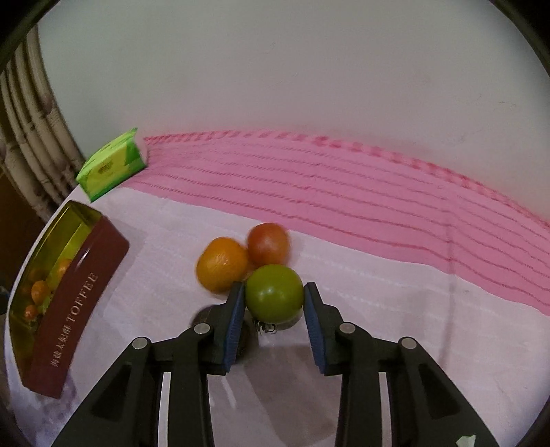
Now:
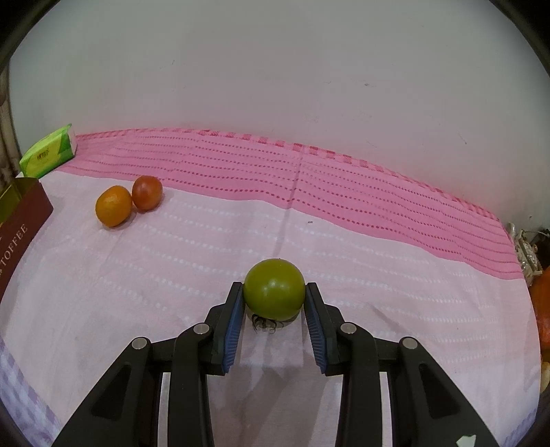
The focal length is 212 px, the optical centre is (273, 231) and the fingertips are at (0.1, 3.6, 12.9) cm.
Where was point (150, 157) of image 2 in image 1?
[257, 177]
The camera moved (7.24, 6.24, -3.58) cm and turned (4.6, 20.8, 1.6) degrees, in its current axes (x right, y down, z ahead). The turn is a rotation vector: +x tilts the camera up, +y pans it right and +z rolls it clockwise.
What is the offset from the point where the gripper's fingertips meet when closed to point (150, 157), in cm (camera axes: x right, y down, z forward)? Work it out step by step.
Same point in image 1: (257, 177)
Lens distortion: too large to triangulate
Depth ~ 24.4 cm
Right of the camera ~ -17.1 cm
Down from the camera ~ -10.2 cm
From the fingertips = (right, down, depth) - fingertips = (-17.1, -10.2, 24.4) - (0.1, 3.6, 12.9) = (-17.2, -13.8, 11.5) cm
Would the fingertips close on that exact spot? no
